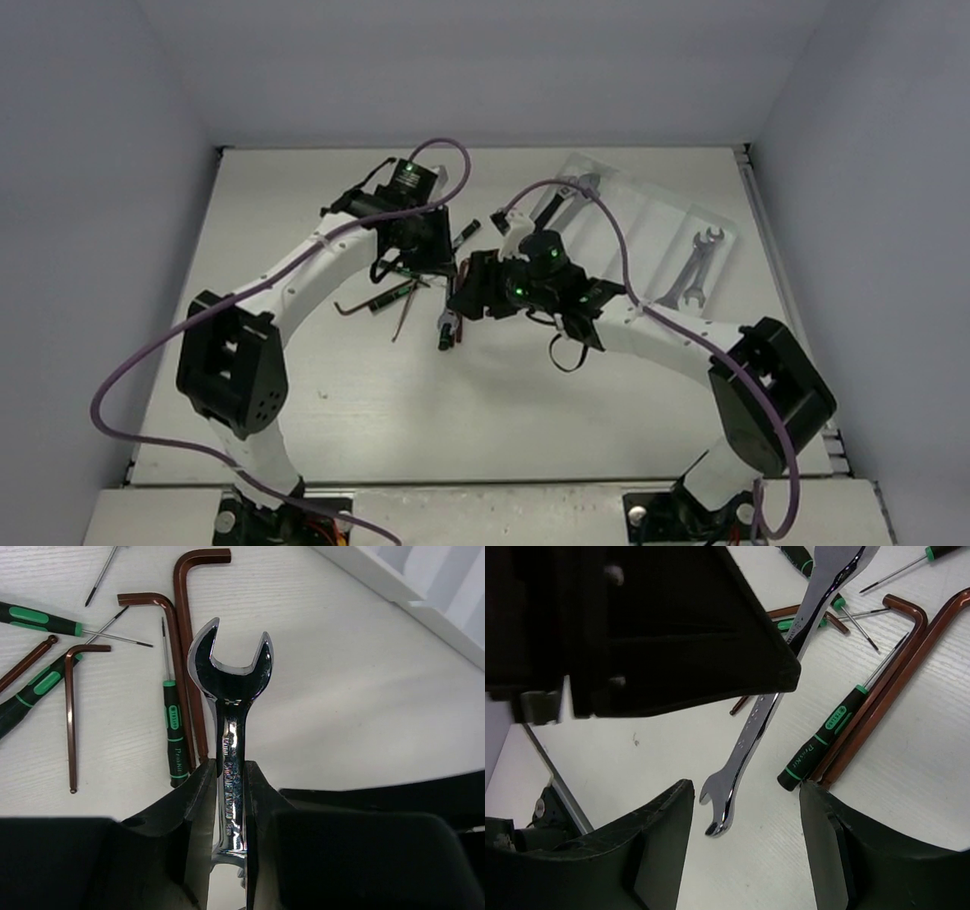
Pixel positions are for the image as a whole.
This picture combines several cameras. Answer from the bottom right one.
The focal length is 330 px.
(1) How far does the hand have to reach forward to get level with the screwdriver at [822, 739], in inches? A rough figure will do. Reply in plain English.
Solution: The gripper's remaining advance to be level with the screwdriver at [822, 739] is 3 inches.
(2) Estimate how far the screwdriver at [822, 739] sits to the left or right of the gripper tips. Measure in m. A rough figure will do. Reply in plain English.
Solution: The left/right gap between the gripper fingers and the screwdriver at [822, 739] measures 0.06 metres to the right.
